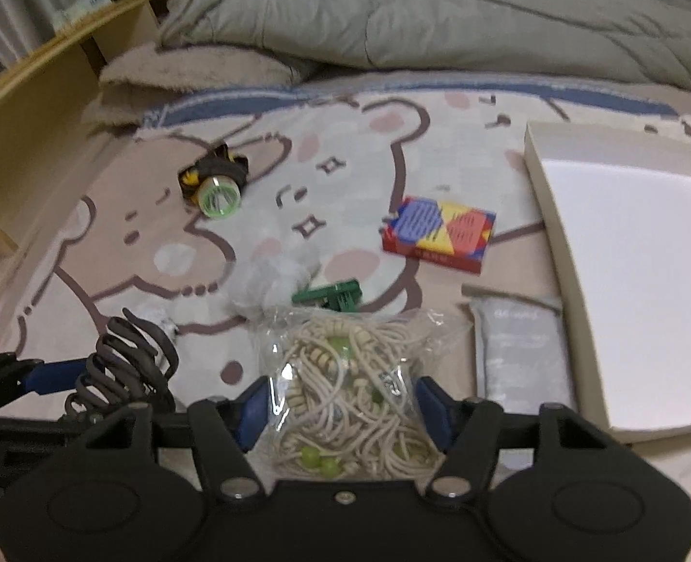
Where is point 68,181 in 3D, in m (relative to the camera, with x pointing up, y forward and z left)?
(0.212, 0.564, 0.572)

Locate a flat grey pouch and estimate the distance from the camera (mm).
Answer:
(517, 351), 215 mm

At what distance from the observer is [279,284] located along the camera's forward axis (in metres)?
0.278

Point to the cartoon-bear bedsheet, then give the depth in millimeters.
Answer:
(156, 230), 418 millimeters

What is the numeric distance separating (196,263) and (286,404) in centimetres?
28.2

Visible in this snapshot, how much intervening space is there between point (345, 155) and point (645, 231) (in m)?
0.350

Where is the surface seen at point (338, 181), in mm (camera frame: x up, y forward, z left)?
(113, 397, 8)

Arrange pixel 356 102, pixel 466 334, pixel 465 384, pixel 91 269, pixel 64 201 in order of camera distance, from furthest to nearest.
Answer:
pixel 64 201 → pixel 356 102 → pixel 91 269 → pixel 466 334 → pixel 465 384

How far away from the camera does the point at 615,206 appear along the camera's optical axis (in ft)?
0.955

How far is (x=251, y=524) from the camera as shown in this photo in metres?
0.045

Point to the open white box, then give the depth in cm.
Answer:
(631, 268), 24.8 cm

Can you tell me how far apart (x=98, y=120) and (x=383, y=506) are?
2.984 ft

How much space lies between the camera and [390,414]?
129 mm

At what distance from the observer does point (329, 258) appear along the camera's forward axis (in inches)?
12.91

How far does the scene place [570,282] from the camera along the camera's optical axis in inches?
8.82

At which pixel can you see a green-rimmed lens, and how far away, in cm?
(217, 186), 39.6 cm

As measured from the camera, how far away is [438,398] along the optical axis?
111mm

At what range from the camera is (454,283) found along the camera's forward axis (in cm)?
28.4

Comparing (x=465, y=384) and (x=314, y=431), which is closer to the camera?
(x=314, y=431)

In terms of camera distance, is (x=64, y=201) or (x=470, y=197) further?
(x=64, y=201)

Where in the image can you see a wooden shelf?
[50,74]

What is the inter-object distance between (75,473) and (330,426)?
9.5 cm

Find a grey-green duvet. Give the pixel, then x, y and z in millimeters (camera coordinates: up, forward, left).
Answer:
(437, 11), at (498, 513, -168)
